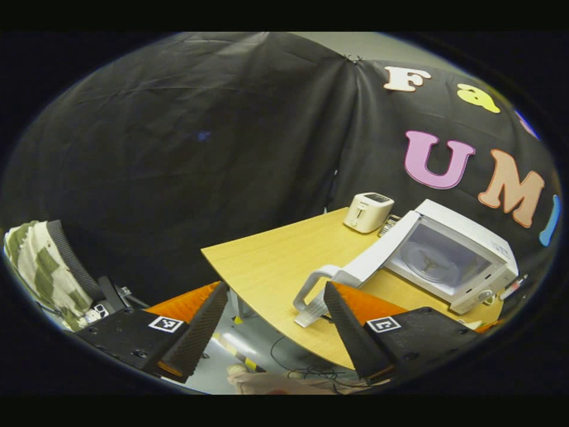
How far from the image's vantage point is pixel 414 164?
0.644 meters

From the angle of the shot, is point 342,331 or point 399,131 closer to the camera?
point 342,331

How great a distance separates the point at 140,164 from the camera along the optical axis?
40.1 cm

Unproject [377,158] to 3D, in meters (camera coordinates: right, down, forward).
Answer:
(0.434, -0.289, 0.769)

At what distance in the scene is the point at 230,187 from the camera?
24.75 inches

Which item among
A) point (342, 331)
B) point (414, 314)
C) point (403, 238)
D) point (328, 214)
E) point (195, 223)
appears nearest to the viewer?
point (414, 314)

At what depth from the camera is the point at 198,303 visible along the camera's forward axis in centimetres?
9.8

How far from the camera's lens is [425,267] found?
41.3cm

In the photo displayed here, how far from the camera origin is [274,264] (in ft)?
1.533

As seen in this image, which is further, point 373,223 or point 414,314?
point 373,223

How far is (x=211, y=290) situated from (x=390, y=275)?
1.735ft

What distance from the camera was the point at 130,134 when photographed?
13.36 inches

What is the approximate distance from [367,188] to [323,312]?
0.747 metres

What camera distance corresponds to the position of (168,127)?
406 mm

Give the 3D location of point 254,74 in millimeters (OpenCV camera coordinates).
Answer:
(-94, -528, 463)

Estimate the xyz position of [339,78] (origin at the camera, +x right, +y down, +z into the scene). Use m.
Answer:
(0.276, -0.749, 0.672)

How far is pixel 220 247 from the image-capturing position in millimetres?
496

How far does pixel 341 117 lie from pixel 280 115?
0.354m

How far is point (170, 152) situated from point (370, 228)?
2.415 feet

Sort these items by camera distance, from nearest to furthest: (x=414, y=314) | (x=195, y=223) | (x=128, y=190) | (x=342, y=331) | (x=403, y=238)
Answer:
(x=414, y=314) → (x=342, y=331) → (x=403, y=238) → (x=128, y=190) → (x=195, y=223)

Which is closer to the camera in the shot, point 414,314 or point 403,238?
point 414,314

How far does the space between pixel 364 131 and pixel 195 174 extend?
2.548ft

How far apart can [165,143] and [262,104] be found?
0.350 meters
